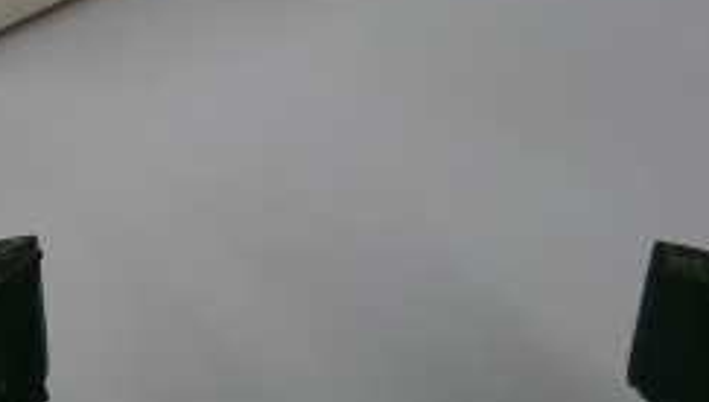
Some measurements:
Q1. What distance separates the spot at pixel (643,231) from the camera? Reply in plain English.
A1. It's 20.8 cm away.

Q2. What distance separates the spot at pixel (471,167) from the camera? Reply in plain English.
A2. It's 22.7 cm away.

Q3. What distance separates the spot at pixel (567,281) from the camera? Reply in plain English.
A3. It's 19.4 cm away.

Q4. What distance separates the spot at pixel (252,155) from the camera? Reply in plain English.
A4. It's 22.9 cm away.

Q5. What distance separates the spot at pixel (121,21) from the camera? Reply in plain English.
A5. It's 28.9 cm away.

